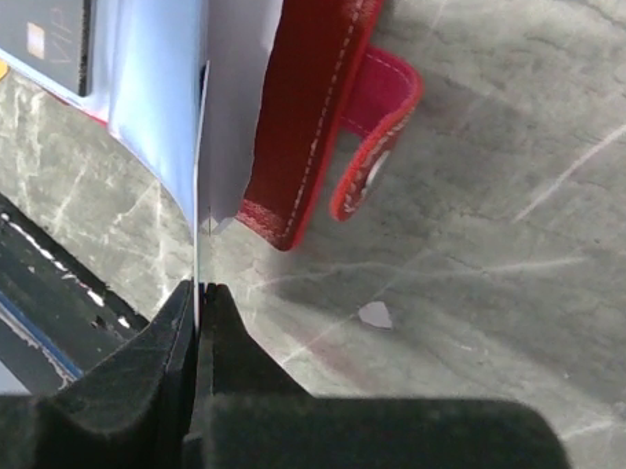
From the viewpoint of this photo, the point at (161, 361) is 89 mm away.
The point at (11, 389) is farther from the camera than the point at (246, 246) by 164 mm.
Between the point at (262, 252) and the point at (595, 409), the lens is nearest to the point at (595, 409).
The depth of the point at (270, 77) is 149 mm.
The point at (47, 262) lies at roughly 266 mm from the camera.
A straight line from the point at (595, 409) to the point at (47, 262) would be 224 mm long.
